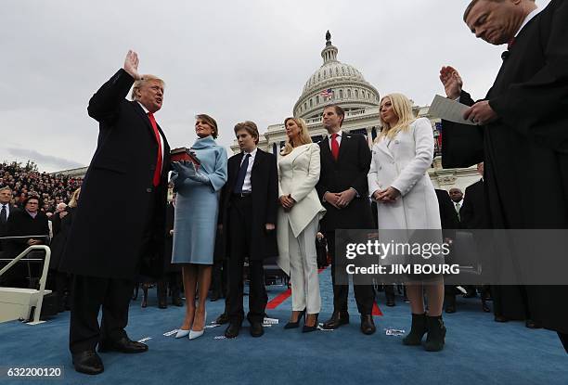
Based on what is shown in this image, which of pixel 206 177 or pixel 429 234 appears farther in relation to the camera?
pixel 206 177

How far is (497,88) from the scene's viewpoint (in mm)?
1292

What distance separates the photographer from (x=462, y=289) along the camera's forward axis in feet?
15.2

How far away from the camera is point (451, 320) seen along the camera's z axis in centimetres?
324

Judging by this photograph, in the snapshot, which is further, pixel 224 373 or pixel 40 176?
pixel 40 176

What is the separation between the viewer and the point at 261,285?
2746 millimetres

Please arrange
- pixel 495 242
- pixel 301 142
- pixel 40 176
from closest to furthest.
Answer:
pixel 495 242 → pixel 301 142 → pixel 40 176

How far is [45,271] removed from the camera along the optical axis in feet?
11.0

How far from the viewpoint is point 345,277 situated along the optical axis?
292cm

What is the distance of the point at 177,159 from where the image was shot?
7.76 ft

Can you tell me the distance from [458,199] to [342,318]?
4467 millimetres

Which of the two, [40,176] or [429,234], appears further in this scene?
[40,176]

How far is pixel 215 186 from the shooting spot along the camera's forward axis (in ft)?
8.70

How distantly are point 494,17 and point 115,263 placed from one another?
7.97ft

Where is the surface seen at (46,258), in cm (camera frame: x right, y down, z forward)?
(-281, 78, 344)

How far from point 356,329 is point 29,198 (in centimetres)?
565

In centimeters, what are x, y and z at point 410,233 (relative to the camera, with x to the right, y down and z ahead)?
(93, 30, 213)

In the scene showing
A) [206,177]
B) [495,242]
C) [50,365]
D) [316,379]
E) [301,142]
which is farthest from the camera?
[301,142]

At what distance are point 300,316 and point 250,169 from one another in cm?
154

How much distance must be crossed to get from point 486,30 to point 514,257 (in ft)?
3.27

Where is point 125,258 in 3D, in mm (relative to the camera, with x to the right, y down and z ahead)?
(-1054, 439, 1931)

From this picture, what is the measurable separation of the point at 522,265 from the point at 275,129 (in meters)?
49.2

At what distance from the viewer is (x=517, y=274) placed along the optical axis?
1.12 meters
